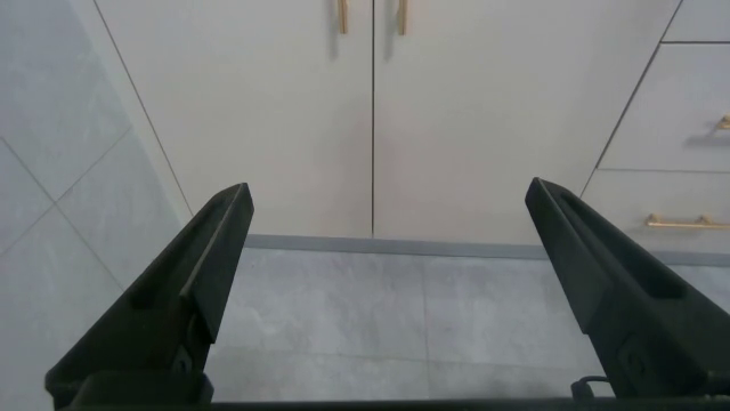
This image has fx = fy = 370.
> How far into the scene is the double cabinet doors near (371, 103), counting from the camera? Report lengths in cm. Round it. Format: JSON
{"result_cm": 65}
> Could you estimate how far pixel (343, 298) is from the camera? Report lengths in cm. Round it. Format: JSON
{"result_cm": 93}
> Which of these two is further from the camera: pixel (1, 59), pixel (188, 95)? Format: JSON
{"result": "pixel (188, 95)"}
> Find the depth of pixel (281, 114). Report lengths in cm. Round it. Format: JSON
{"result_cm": 68}
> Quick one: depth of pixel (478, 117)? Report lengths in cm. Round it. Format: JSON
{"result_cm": 66}
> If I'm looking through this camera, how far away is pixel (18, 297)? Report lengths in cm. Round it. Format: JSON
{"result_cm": 50}
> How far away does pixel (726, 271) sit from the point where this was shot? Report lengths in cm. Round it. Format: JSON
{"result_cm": 94}
